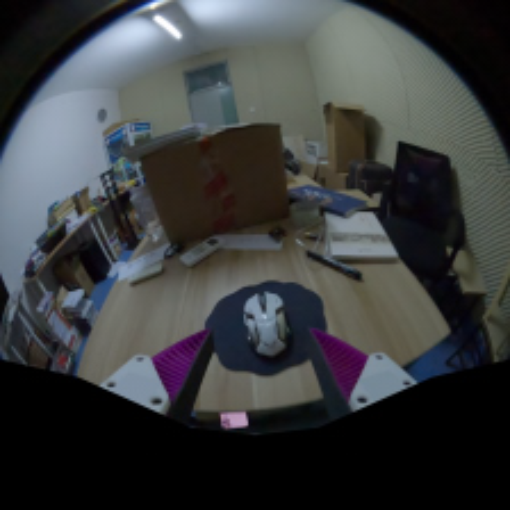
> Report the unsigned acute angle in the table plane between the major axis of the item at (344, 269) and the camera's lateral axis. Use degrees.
49
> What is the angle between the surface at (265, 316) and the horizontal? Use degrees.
5
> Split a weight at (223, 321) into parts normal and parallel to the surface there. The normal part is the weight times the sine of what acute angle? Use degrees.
89
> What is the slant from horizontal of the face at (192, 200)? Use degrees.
90
